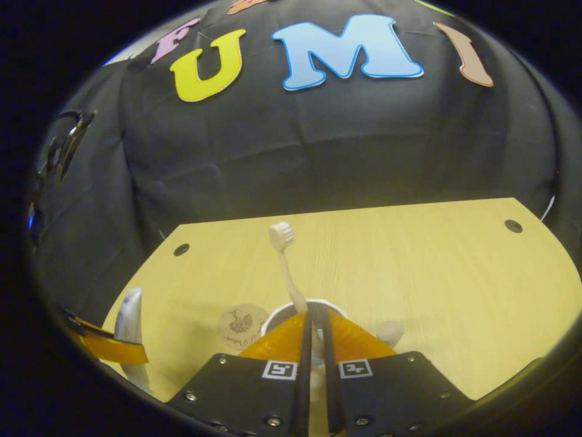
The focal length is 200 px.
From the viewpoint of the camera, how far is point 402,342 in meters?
0.16

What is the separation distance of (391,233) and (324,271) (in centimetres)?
16.9

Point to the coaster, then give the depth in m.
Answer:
(242, 325), 0.242 m

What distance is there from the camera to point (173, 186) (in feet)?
2.27

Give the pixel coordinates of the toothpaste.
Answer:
(130,315)

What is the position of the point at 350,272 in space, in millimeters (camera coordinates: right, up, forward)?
(96, -101, 301)

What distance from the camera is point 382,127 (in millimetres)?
391

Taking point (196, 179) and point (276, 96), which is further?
point (196, 179)

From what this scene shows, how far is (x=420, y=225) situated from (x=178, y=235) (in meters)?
0.69

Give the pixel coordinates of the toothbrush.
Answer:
[285,261]

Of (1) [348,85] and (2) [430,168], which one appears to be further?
(2) [430,168]

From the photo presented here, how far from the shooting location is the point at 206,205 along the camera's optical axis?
694 mm

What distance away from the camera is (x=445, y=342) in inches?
5.08

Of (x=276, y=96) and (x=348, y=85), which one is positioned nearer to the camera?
(x=348, y=85)

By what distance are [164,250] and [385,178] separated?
0.69 metres

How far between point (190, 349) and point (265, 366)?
0.864 ft

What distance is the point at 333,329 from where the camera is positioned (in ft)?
0.35

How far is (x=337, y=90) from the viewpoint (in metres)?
0.38

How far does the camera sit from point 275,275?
1.087 feet

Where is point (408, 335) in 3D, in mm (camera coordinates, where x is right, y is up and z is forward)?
(138, -164, 165)
